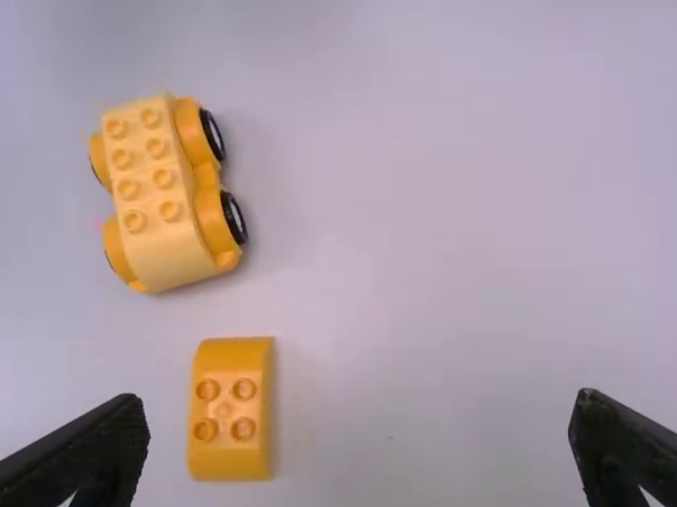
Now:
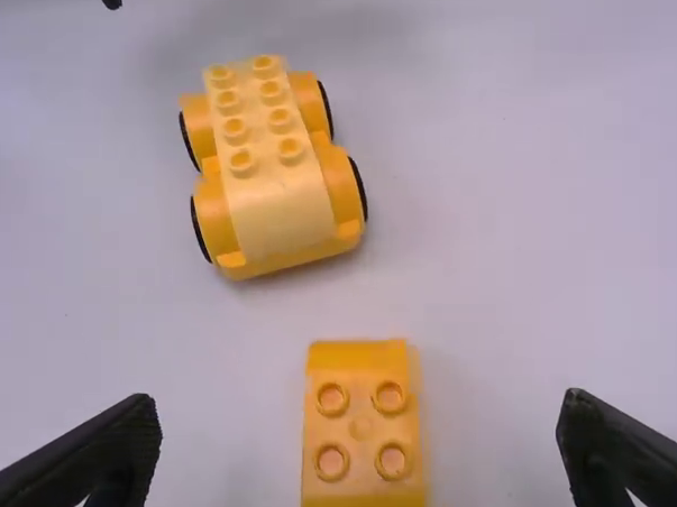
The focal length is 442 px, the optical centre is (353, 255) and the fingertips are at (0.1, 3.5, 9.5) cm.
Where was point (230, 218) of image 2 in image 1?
[128, 261]
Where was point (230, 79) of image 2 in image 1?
[122, 132]
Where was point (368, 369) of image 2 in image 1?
[231, 370]
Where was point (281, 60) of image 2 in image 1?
[165, 105]
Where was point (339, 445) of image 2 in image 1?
[210, 421]
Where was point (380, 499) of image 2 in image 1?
[233, 453]
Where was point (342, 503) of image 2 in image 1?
[211, 455]
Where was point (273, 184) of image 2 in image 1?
[157, 239]
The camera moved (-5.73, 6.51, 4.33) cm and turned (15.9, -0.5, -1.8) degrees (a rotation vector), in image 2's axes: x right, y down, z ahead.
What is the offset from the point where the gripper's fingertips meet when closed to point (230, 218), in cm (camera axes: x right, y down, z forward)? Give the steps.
In image 1: (128, 261)
Lens distortion: small
Without the rotation = (128, 261) rotated by (-15.9, 0.5, 1.8) degrees = (122, 380)
Shift in y = 380 - 218 = 162 px
Pixels from centre = 380 - 255 = 125 px
Depth = (focal length * move down - pixels from centre * move ahead) / shift = (442 * 6.51 - 125 * 4.33) / 162 = (2877.42 - 541.25) / 162 = 2336.17 / 162 = 14.4 cm
Right of the camera = (x - centre x) * depth / focal length = (230 - 353) * 14.4 / 442 = -4.0 cm
Down from the camera = (y - centre y) * depth / focal length = (218 - 255) * 14.4 / 442 = -1.2 cm
Offset = (right, down, depth) - fingertips = (-4.0, -1.2, 14.4) - (0.1, 3.5, 9.5) = (-4.1, -4.7, 4.9) cm
Between the fingers? no
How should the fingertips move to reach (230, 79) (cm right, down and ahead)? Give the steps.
In image 1: (122, 132)
Lens distortion: small
Without the rotation = (122, 132) rotated by (-15.9, 0.5, 1.8) degrees = (138, 251)
Shift in y = 251 - 79 = 172 px
Pixels from centre = 251 - 255 = -4 px
Depth = (focal length * move down - pixels from centre * move ahead) / shift = (442 * 6.51 - (-4) * 4.33) / 172 = (2877.42 - (-17.32)) / 172 = 2894.74 / 172 = 16.8 cm
Right of the camera = (x - centre x) * depth / focal length = (230 - 353) * 16.8 / 442 = -4.7 cm
Down from the camera = (y - centre y) * depth / focal length = (79 - 255) * 16.8 / 442 = -6.7 cm
Offset = (right, down, depth) - fingertips = (-4.7, -6.7, 16.8) - (0.1, 3.5, 9.5) = (-4.8, -10.2, 7.3) cm
Between the fingers? no
